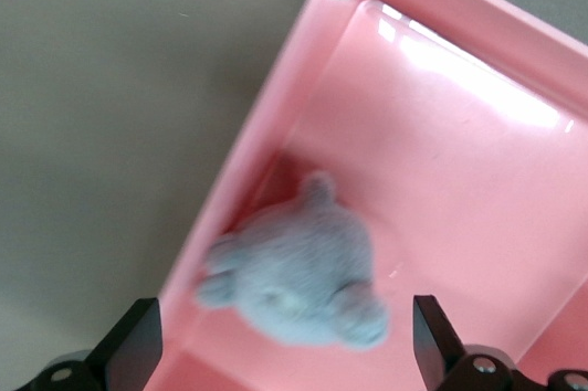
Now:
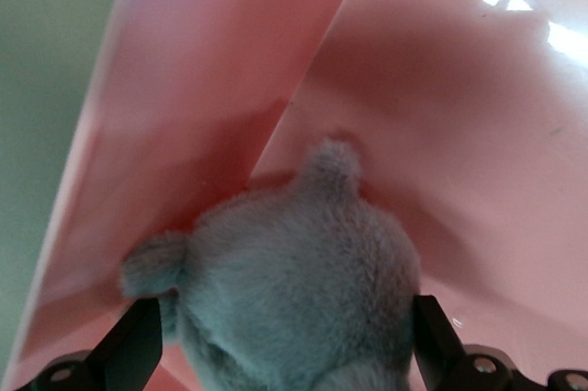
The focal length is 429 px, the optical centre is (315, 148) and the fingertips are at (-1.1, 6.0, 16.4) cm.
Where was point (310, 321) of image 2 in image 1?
[322, 269]
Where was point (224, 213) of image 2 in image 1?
[257, 220]
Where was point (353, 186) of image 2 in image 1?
[333, 195]
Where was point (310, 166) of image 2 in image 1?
[307, 186]
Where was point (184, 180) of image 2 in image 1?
[233, 203]
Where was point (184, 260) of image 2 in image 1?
[240, 248]
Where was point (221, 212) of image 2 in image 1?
[254, 220]
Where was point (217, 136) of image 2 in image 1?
[249, 175]
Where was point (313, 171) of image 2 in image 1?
[310, 189]
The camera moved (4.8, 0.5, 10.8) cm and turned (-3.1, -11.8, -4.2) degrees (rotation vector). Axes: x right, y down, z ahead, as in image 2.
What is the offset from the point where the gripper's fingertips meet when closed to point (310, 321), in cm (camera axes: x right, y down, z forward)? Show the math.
In image 1: (322, 269)
Lens distortion: small
Without the rotation = (322, 269) rotated by (3.1, 11.8, 4.2) degrees = (403, 250)
Parallax in x = 403 - 310 = 93 px
Pixels from centre = 403 - 315 = 88 px
Depth = (focal length * move right - pixels from centre * move ahead) / parallax = (429 * 4.8 - 88 * 10.8) / 93 = (2059.2 - 950.4) / 93 = 1108.8 / 93 = 11.9 cm
Right of the camera = (x - centre x) * depth / focal length = (310 - 315) * 11.9 / 429 = -0.1 cm
Down from the camera = (y - centre y) * depth / focal length = (321 - 148) * 11.9 / 429 = 4.8 cm
From the fingertips = (right, down, depth) - fingertips = (-0.1, 4.8, 11.9) - (-1.1, 6.0, 16.4) = (1.0, -1.2, -4.5) cm
Is that point where the fingertips would close? maybe
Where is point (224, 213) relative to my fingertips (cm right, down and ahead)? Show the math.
In image 1: (257, 220)
Lens distortion: small
Without the rotation = (257, 220) rotated by (3.1, 11.8, 4.2) degrees = (342, 195)
Parallax in x = 342 - 224 = 118 px
Pixels from centre = 342 - 315 = 27 px
Depth = (focal length * move right - pixels from centre * move ahead) / parallax = (429 * 4.8 - 27 * 10.8) / 118 = (2059.2 - 291.6) / 118 = 1767.6 / 118 = 15.0 cm
Right of the camera = (x - centre x) * depth / focal length = (224 - 315) * 15.0 / 429 = -3.2 cm
Down from the camera = (y - centre y) * depth / focal length = (213 - 148) * 15.0 / 429 = 2.3 cm
From the fingertips = (right, down, depth) - fingertips = (-3.2, 2.3, 15.0) - (-1.1, 6.0, 16.4) = (-2.1, -3.7, -1.4) cm
Is that point where the fingertips would close? no
